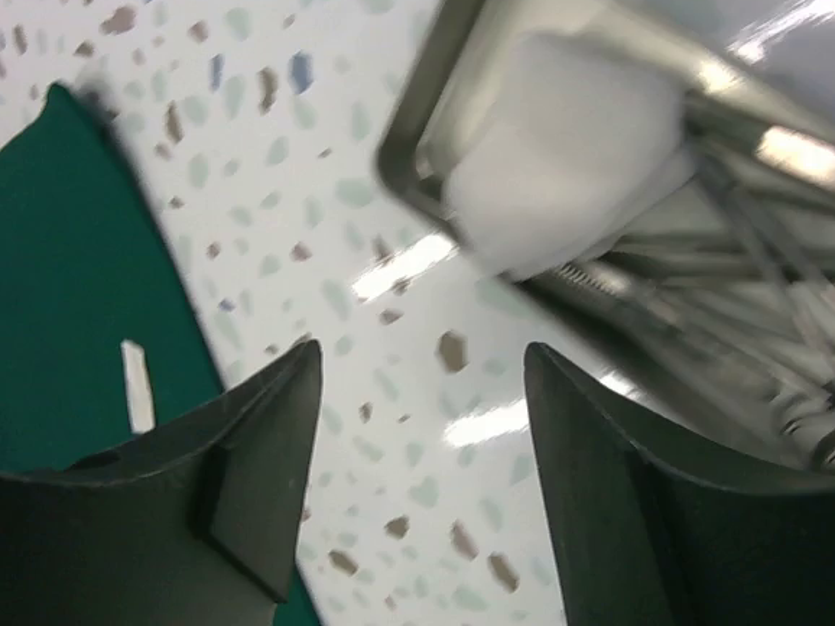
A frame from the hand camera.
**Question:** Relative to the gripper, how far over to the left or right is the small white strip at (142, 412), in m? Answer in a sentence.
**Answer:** Lining my fingers up with the small white strip at (142, 412) takes a sideways move of 0.202 metres to the left.

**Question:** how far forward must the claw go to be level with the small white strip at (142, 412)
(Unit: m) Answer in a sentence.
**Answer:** Only counting the approach direction, the small white strip at (142, 412) is forward of the fingertip plane by 0.107 metres.

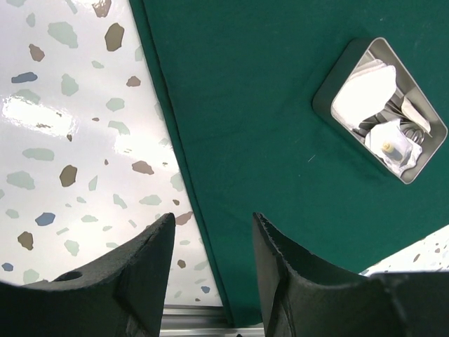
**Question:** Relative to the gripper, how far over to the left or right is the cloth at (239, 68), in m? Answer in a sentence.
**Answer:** Lining my fingers up with the cloth at (239, 68) takes a sideways move of 0.019 metres to the right.

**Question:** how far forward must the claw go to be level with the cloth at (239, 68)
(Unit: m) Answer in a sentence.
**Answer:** Only counting the approach direction, the cloth at (239, 68) is forward of the fingertip plane by 0.152 metres.

